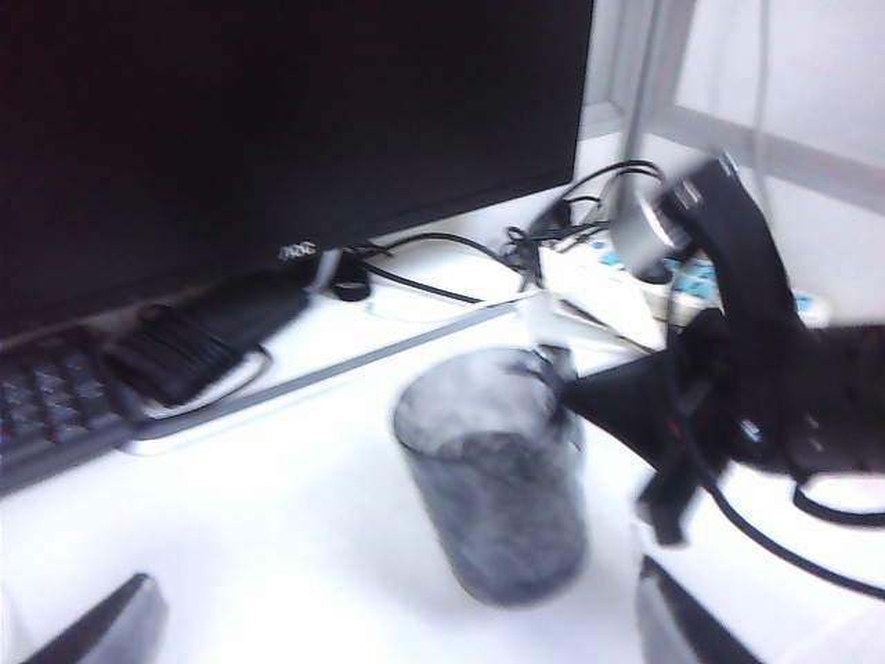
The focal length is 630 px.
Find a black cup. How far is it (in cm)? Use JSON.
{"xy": [491, 476], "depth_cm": 25.1}
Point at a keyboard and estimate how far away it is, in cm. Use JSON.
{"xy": [56, 407], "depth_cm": 40.0}
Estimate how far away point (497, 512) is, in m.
0.262
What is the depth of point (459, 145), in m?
0.479
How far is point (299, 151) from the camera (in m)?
0.409
